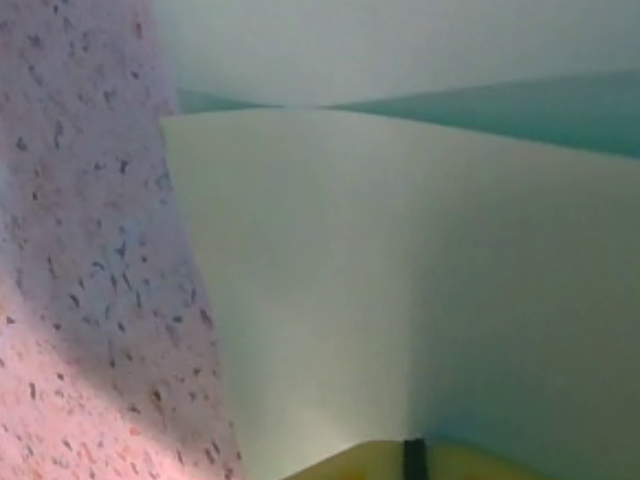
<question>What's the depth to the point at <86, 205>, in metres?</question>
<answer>roughly 0.13 metres</answer>
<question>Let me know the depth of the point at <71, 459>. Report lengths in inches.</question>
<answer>roughly 7 inches</answer>
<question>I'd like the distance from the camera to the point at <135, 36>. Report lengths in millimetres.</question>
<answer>roughly 111 millimetres</answer>
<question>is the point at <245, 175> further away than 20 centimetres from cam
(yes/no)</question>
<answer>no</answer>
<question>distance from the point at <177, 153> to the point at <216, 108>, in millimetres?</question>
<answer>roughly 11 millimetres</answer>
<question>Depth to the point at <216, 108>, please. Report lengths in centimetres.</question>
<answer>roughly 10 centimetres</answer>
